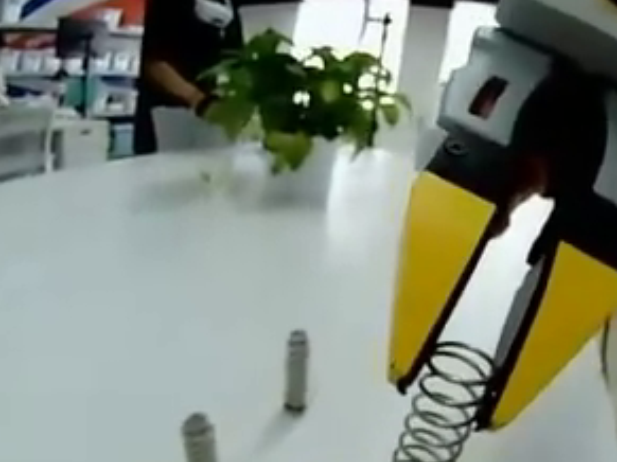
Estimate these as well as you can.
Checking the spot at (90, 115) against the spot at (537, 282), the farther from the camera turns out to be the spot at (90, 115).
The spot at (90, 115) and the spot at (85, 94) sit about 223mm from each other.
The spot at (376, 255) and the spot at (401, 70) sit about 4802mm from each other.
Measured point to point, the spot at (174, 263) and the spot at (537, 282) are 474mm apart.
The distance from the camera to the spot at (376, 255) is 595mm.
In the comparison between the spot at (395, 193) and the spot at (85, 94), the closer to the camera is the spot at (395, 193).
